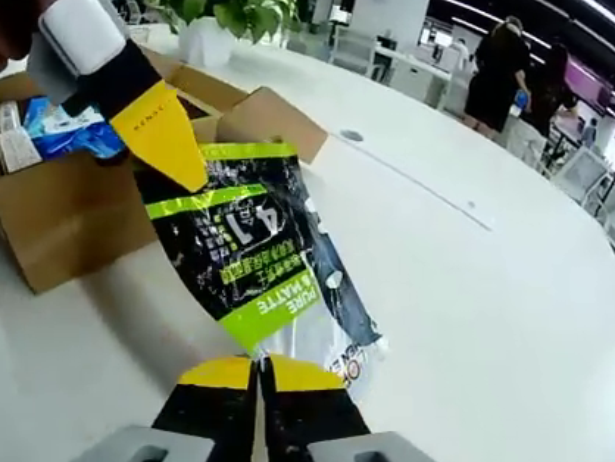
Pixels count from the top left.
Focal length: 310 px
From the camera, how far is the spot at <509, 149> in cm? Format: JSON

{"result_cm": 217.9}

What's the depth to the spot at <436, 290> in cm? Format: JSON

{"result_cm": 25.5}

Relative to the camera, is the spot at <514, 215> farther off than the spot at <358, 18>? Format: JSON

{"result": false}

